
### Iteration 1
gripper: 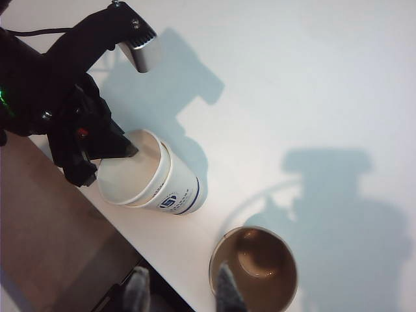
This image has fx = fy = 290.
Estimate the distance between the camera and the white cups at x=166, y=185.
10.3 inches

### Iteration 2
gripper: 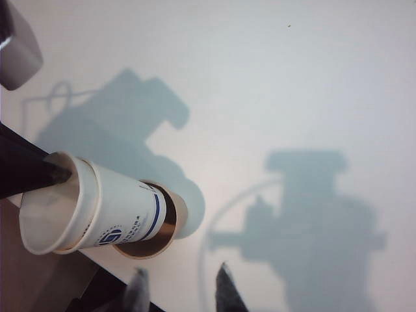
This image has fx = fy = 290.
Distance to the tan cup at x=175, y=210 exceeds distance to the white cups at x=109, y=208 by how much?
3.3 inches

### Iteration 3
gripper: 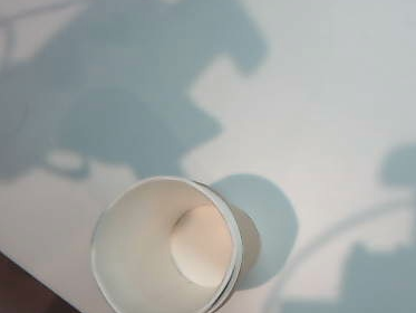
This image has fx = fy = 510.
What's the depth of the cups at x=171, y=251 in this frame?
13.2 inches
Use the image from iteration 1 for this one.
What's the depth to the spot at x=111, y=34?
8.1 inches
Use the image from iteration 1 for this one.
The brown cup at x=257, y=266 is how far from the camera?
12.9 inches
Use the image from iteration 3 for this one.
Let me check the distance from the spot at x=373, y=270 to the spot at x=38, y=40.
12.1 inches
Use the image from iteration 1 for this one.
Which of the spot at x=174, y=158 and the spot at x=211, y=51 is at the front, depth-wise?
the spot at x=174, y=158
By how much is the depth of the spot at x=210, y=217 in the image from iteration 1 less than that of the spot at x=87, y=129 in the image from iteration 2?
2.3 inches
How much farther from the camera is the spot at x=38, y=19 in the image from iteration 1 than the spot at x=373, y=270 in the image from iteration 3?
5.6 inches
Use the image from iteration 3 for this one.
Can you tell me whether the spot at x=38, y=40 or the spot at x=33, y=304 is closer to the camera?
the spot at x=38, y=40
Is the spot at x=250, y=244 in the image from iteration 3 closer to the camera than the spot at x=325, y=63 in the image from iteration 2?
yes
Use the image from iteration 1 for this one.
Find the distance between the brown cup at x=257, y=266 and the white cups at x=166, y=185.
5.8 inches
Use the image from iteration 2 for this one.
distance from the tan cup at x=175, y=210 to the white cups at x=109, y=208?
3.6 inches
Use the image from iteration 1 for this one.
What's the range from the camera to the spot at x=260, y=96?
14.3 inches
